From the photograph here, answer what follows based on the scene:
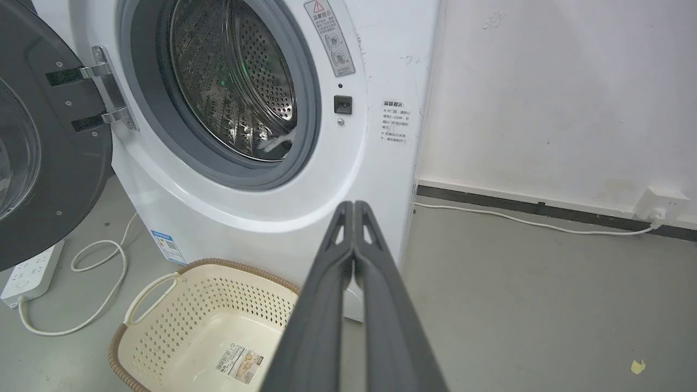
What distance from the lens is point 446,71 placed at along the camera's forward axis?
0.713 metres

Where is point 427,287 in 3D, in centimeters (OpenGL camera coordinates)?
(19.9, -18.9, -69.5)

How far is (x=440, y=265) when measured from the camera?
0.739 meters

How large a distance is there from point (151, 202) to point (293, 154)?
407mm

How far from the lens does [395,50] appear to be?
0.279 m

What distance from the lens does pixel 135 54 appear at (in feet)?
1.367

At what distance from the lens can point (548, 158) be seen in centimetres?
75.3

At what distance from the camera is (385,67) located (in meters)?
0.290

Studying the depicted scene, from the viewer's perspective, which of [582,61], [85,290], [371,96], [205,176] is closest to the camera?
[371,96]

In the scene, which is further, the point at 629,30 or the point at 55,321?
the point at 55,321

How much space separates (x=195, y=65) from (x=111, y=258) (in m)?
0.671

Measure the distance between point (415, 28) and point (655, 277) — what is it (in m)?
0.939

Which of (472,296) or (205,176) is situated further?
(472,296)

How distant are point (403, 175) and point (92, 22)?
1.774ft

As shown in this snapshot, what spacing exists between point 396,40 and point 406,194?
181 mm

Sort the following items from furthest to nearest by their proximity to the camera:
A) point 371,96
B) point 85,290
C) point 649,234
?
point 649,234, point 85,290, point 371,96

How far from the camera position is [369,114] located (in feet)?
1.065

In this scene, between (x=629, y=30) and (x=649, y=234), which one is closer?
(x=629, y=30)

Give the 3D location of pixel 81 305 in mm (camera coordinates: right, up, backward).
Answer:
(-695, -239, -671)

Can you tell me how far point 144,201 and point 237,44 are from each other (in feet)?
1.349

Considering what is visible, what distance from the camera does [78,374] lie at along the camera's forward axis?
21.45 inches

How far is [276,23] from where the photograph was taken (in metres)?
0.315

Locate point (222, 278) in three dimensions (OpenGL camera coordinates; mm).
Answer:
(-276, -140, -584)
